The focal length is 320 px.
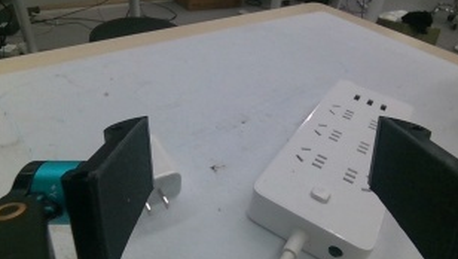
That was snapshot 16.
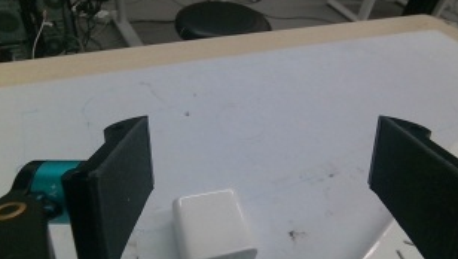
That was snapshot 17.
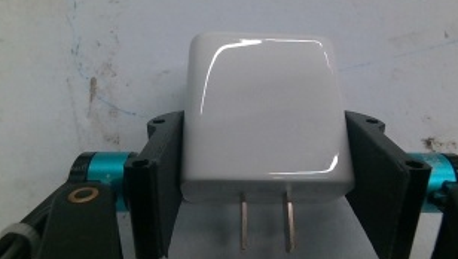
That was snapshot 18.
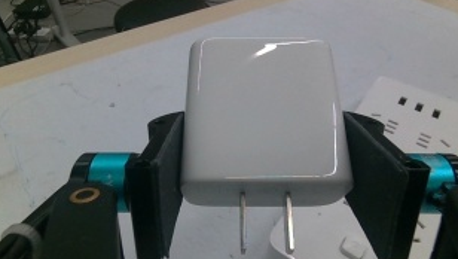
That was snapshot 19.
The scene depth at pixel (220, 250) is 21 centimetres.
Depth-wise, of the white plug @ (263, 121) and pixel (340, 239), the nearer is the white plug @ (263, 121).
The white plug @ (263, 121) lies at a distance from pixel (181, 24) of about 38 centimetres.
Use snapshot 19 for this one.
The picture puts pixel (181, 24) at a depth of 45 centimetres.
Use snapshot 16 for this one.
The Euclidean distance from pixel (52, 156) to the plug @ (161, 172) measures 10 centimetres.
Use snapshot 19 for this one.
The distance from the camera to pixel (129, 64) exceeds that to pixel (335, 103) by 27 centimetres.
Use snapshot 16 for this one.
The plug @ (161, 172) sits 23 centimetres from the camera.
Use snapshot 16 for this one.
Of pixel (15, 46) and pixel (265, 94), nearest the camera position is pixel (265, 94).
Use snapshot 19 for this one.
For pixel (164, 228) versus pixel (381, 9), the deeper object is pixel (381, 9).
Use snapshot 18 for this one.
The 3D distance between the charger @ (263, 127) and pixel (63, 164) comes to 7 centimetres.
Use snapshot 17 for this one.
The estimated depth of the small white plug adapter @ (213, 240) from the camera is 20 centimetres.
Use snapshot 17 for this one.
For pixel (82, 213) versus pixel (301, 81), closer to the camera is pixel (82, 213).
